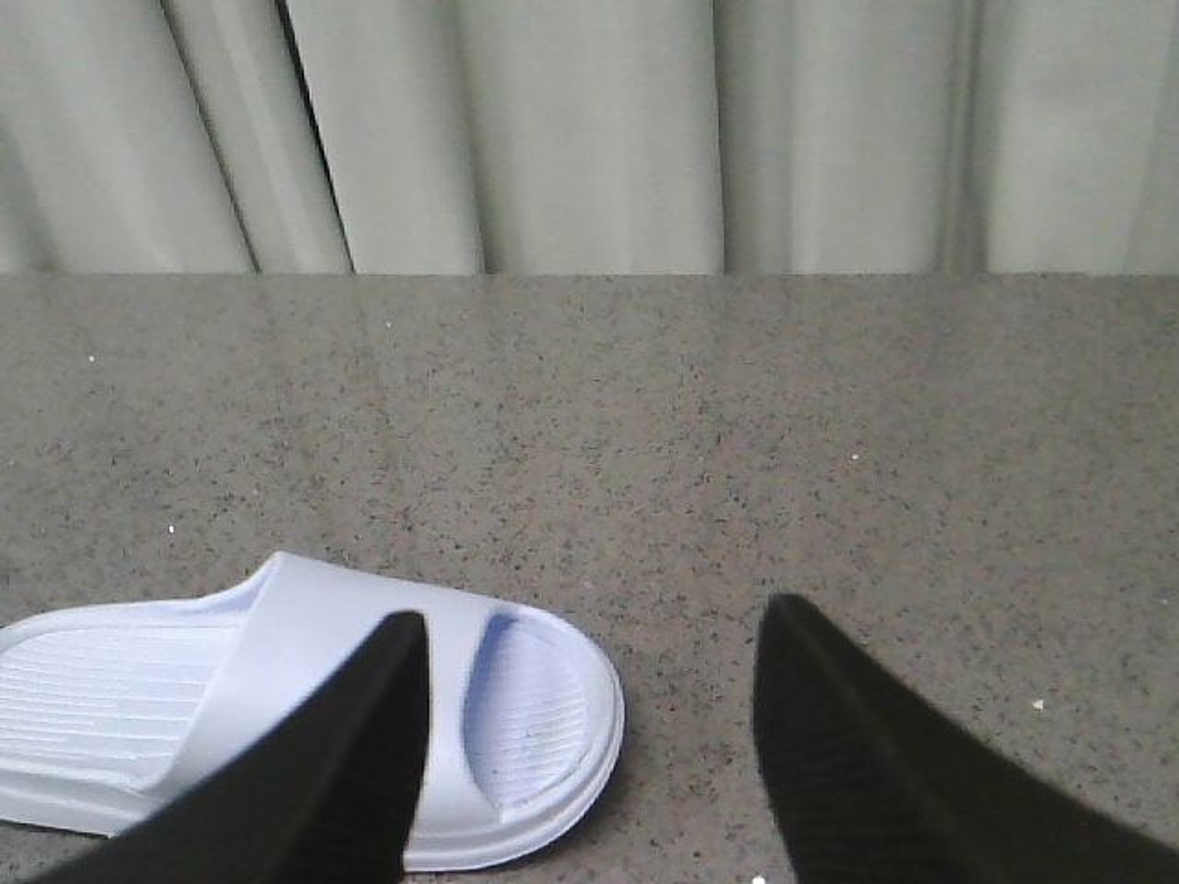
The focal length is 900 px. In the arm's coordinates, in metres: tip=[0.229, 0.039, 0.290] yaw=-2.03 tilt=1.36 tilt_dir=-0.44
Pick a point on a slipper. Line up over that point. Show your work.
Slipper: at (221, 721)
Where the gripper would land: below the image
Gap right in the image ≈ -0.118 m
Gap up in the image ≈ 0.097 m
Image right, in the arm's axes = (cos(yaw), sin(yaw)) = (cos(-2.03), sin(-2.03)) = (-0.443, -0.896)
Image up, in the arm's axes = (-sin(yaw), cos(yaw)) = (0.896, -0.443)
Move = gap right * image right + gap up * image up = -0.118 * (-0.443, -0.896) + 0.097 * (0.896, -0.443) = (0.139, 0.063) m
New position = tip + move = (0.229, 0.039) + (0.139, 0.063) = (0.368, 0.102) m
Length of the move = sqrt(0.139^2 + 0.063^2) = 0.153 m
Lined up before the move (within 0.02 m)? 0.153 >= 0.02, so no
